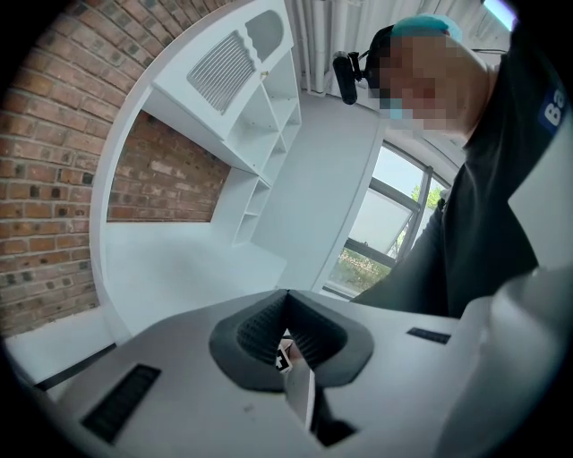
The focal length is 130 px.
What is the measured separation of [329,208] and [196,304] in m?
1.296

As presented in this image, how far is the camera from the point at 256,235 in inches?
57.36

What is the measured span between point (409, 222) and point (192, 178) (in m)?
2.428

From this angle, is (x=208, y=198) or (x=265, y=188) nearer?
(x=208, y=198)

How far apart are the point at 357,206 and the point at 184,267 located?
146.4cm

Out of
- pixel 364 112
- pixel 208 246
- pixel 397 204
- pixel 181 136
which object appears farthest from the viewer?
pixel 397 204

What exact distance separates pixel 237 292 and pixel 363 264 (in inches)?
70.25

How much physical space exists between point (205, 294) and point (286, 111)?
1.113 meters

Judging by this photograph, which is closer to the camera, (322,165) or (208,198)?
(208,198)

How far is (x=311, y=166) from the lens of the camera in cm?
134.3

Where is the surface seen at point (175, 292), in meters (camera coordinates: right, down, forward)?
(-0.343, 0.204, 0.321)

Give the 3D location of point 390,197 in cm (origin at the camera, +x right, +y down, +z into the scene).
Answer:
(136.5, -38.0, 149.7)

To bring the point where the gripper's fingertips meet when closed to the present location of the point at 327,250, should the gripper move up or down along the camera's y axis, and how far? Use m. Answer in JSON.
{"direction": "down", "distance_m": 0.194}

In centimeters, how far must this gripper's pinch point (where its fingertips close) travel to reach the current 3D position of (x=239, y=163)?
74.8

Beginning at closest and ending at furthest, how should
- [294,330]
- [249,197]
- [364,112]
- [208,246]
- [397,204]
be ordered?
[294,330]
[208,246]
[249,197]
[364,112]
[397,204]

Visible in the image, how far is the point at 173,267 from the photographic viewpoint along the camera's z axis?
408 millimetres

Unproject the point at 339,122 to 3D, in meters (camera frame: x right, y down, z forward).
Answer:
(0.616, -1.211, 1.280)

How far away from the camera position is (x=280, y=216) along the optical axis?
1406mm

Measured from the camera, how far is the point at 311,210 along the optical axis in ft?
4.462

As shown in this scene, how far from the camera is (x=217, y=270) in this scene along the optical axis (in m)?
0.546

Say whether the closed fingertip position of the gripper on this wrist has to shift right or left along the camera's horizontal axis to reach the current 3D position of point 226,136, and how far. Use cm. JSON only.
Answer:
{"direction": "left", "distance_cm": 22.0}

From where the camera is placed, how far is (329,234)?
134.3 cm

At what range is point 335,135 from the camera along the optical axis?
1.295 meters

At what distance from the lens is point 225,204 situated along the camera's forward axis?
0.850 m

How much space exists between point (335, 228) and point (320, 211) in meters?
0.228

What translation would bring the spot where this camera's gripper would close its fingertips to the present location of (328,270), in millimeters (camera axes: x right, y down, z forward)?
(428, 416, 1240)

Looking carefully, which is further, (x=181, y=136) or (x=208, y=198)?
(x=208, y=198)
